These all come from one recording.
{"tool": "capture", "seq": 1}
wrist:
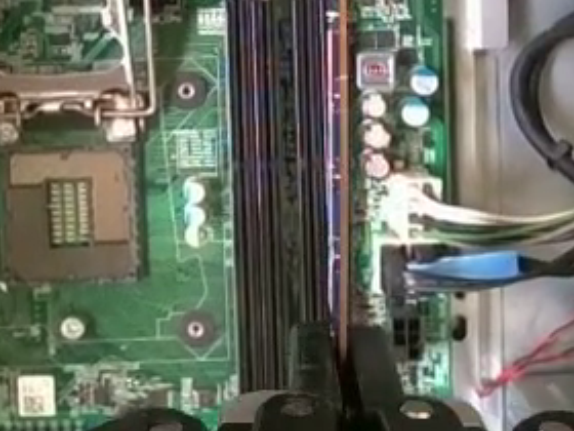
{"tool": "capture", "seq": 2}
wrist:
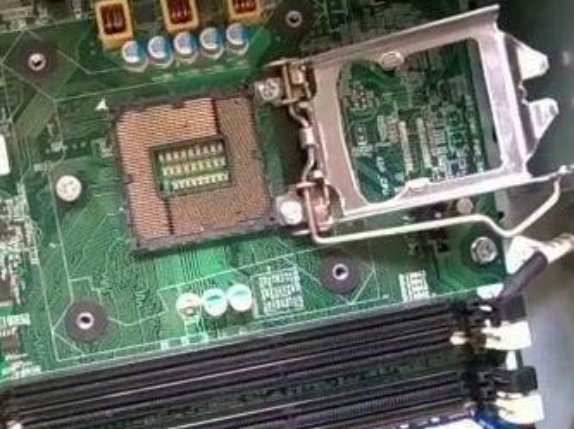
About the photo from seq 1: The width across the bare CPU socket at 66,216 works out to 40mm.
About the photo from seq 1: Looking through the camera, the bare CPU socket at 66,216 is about 250mm away.
